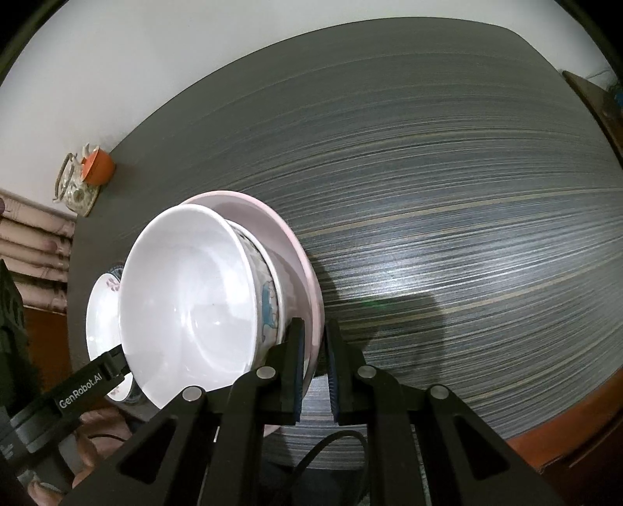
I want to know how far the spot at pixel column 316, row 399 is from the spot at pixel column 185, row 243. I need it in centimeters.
14.4
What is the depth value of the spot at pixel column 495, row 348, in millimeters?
128
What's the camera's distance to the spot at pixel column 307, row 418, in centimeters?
15.9
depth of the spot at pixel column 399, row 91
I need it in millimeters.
189
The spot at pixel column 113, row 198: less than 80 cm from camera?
Yes.
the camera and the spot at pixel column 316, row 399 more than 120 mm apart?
Yes.
